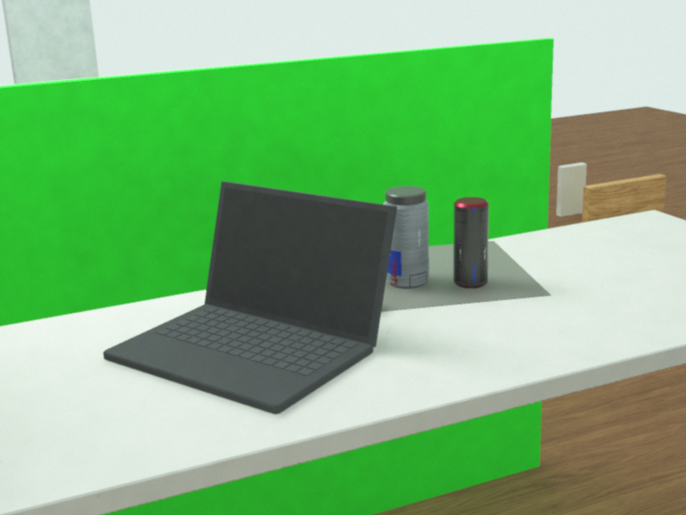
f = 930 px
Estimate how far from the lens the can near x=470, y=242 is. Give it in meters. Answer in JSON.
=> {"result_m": 1.40}
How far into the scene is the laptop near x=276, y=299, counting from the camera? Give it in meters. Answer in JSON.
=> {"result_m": 1.31}
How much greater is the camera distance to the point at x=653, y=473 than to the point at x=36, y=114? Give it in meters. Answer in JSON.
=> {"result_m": 0.67}
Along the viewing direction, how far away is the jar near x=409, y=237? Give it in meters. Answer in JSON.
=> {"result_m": 1.41}
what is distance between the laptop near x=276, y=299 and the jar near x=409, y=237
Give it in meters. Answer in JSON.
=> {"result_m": 0.24}
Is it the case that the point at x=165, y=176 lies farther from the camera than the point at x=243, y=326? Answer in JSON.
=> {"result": true}
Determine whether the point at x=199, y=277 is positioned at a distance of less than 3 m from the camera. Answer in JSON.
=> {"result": true}
